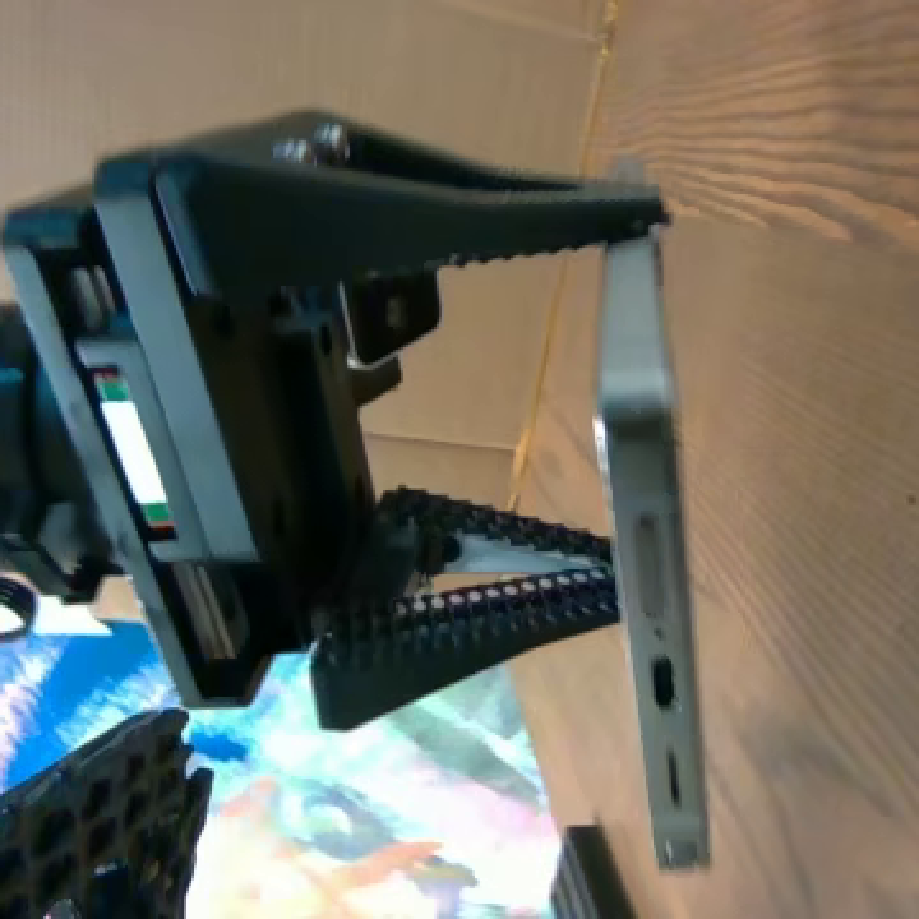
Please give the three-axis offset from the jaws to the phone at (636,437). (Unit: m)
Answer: right: 0.008, then up: 0.033, then forward: 0.016
